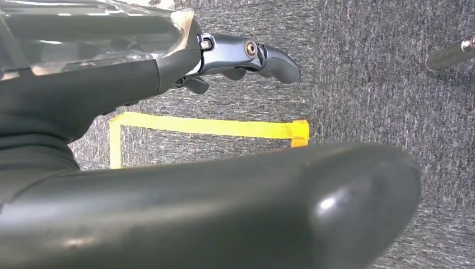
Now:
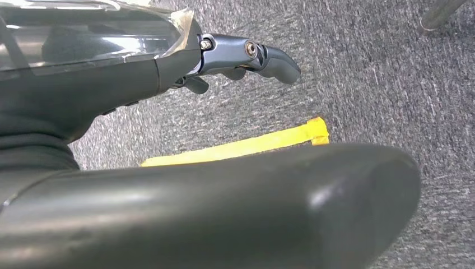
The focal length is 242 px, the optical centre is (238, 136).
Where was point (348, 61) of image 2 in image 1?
[349, 75]
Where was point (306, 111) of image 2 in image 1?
[295, 111]
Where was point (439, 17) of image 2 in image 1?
[445, 62]
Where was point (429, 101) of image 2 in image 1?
[406, 134]
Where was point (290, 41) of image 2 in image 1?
[301, 36]
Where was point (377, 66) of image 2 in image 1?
[373, 88]
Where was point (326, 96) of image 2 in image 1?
[318, 102]
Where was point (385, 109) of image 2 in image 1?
[366, 130]
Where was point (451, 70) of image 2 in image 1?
[434, 113]
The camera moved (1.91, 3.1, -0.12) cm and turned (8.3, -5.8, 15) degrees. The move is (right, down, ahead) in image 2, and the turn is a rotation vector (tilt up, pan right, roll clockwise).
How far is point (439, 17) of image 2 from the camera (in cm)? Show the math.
In image 1: (445, 62)
Lens distortion: small
Corrected for the turn = (445, 62) rotated by (-8.3, 5.8, -15) degrees = (455, 38)
Disparity in y = 38 − 17 = 21 px
Pixels from centre = 38 − 136 = -98 px
Depth = (focal length × move down − pixels from centre × move ahead) ÷ disparity = (242 × 3.1 − (-98) × (-0.12)) ÷ 21 = (750.2 − 11.76) ÷ 21 = 738.44 ÷ 21 = 35.2 cm
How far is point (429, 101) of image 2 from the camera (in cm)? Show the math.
In image 1: (406, 134)
Lens distortion: small
Corrected for the turn = (406, 134) rotated by (-8.3, 5.8, -15) degrees = (442, 120)
Disparity in y = 120 − 101 = 19 px
Pixels from centre = 120 − 136 = -16 px
Depth = (focal length × move down − pixels from centre × move ahead) ÷ disparity = (242 × 3.1 − (-16) × (-0.12)) ÷ 19 = (750.2 − 1.92) ÷ 19 = 748.28 ÷ 19 = 39.4 cm
